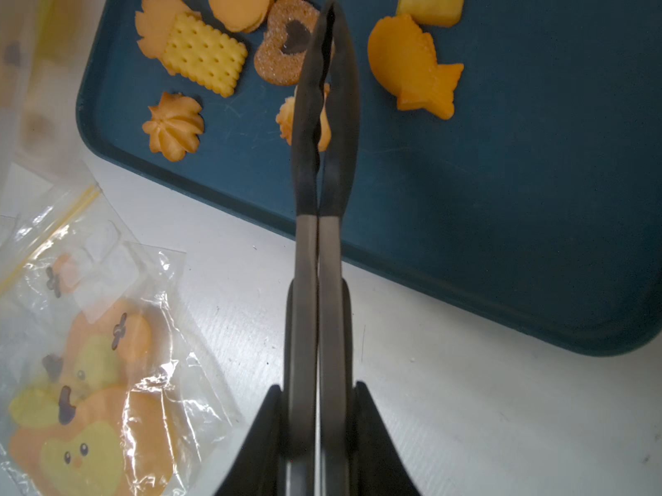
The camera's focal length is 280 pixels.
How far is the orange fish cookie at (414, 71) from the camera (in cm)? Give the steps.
Physical span ≈ 6.3 cm
Edges: (371, 32), (454, 108)
Span in the image = √((454 − 371)² + (108 − 32)²) = 113 px
Distance = focal length × physical span / span in the image = 280 × 6.3 / 113 = 15.6 cm
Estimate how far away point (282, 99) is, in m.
0.18
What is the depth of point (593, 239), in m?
0.15
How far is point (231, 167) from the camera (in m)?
0.19
